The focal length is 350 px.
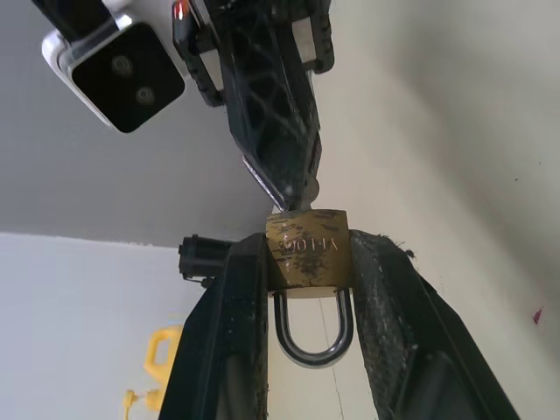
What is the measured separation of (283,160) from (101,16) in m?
0.095

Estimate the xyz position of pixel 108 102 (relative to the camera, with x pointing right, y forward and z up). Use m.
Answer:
(-0.073, 0.144, 0.047)

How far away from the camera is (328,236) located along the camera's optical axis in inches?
3.63

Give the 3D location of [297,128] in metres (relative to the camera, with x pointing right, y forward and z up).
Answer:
(0.005, 0.101, 0.025)

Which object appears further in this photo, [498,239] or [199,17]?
[498,239]

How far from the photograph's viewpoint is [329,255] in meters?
0.090

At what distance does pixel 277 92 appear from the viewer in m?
0.103

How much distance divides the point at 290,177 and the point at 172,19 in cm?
8.3

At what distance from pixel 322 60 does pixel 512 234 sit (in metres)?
0.116

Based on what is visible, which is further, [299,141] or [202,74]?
[202,74]

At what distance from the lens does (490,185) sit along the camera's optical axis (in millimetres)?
170

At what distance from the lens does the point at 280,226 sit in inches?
3.70

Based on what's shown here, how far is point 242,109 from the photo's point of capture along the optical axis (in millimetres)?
104

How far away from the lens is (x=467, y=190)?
7.29 inches

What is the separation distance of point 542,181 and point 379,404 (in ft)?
0.414

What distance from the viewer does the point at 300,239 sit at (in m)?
0.092

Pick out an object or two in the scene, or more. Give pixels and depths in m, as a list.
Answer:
- padlock (307, 252): 0.090 m
